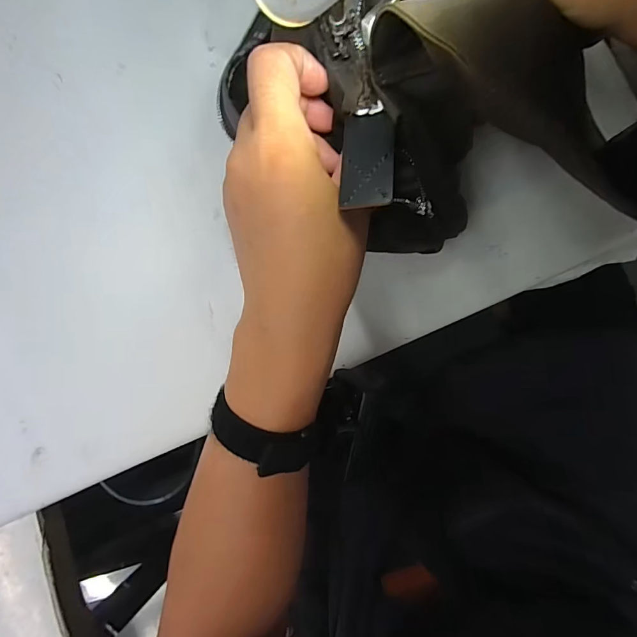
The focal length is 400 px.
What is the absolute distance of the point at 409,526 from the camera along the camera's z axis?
1.430ft

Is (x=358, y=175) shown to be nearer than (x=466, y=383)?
Yes

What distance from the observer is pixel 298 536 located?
0.270m

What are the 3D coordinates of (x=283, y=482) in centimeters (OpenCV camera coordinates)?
(-2.3, 10.7, 26.5)

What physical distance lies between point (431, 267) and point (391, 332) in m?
0.064

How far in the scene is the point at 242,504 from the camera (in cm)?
24.8

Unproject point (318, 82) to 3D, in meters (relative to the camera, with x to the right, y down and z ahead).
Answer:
(0.000, -0.126, 0.215)

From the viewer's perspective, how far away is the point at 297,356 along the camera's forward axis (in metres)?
0.206

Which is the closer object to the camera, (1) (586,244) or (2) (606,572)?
(1) (586,244)

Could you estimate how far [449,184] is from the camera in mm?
254

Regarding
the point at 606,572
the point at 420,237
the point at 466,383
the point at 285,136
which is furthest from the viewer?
the point at 466,383

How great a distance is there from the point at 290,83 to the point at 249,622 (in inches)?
12.01

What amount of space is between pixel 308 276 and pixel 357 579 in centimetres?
36.0

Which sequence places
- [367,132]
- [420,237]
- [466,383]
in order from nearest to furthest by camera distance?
[367,132] → [420,237] → [466,383]

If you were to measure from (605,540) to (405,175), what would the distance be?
1.355ft

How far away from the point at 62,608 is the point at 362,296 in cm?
39.9

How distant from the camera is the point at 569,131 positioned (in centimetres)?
24.5

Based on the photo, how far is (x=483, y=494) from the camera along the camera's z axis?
452mm

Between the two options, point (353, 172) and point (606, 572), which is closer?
point (353, 172)

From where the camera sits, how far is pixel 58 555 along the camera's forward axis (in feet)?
1.278

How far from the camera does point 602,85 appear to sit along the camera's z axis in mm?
314

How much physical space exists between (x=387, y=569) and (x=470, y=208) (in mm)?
361

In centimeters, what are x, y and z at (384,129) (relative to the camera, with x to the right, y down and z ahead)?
(3.2, -9.2, 19.8)
